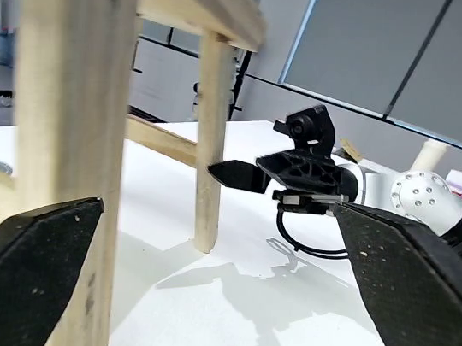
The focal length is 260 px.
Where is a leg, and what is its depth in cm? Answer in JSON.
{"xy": [216, 53], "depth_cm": 22.5}
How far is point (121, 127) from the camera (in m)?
0.130
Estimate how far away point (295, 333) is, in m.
0.247
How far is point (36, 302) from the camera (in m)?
0.066
